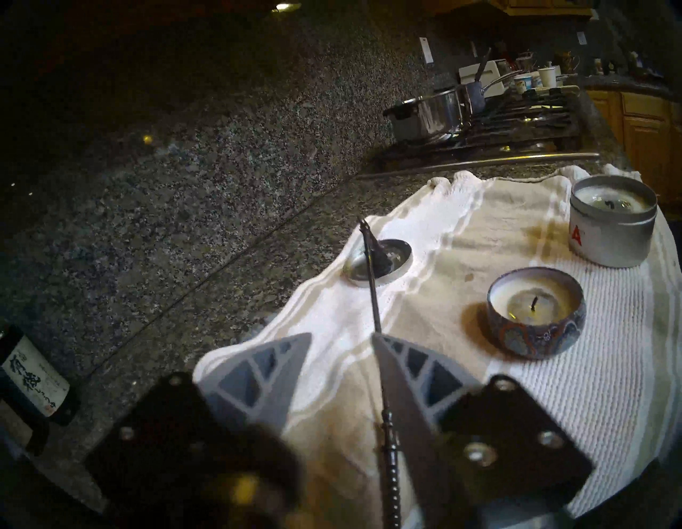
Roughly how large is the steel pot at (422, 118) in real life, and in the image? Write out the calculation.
True span ≈ 16.9 cm
Edges: (392, 127), (462, 107)
Span in pixels = sqrt((462 - 392)^2 + (127 - 107)^2) = 73 px
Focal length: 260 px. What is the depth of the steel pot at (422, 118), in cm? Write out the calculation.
Depth = focal length * true span / span in pixels = 260 * 16.9 / 73 = 60.2 cm
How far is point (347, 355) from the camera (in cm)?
19.9
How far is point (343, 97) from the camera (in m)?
0.675
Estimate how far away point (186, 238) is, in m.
0.445
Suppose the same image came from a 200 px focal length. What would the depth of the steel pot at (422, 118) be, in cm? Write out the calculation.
Depth = focal length * true span / span in pixels = 200 * 16.9 / 73 = 46.3 cm
